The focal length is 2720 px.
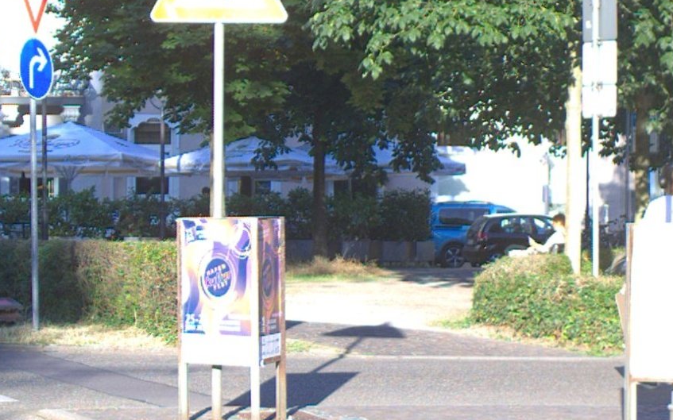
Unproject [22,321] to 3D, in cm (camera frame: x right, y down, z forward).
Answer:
(-305, 108, 2642)

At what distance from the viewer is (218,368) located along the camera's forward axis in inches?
939

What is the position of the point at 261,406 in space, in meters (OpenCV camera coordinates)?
(-0.54, 1.39, 19.43)

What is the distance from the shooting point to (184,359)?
24729 mm

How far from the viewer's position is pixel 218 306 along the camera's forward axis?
25.4 meters

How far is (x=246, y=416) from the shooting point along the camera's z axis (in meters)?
18.5

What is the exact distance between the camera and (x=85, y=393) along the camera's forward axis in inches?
835

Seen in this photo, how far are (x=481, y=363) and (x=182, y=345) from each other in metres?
2.79

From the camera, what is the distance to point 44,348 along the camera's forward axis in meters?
25.5

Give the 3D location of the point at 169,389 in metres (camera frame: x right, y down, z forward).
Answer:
(-1.30, 1.40, 21.22)

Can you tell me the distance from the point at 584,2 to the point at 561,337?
6023 millimetres

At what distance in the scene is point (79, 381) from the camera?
22131 millimetres

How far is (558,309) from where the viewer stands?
88.3 feet

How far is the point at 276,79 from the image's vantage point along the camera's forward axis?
137 feet
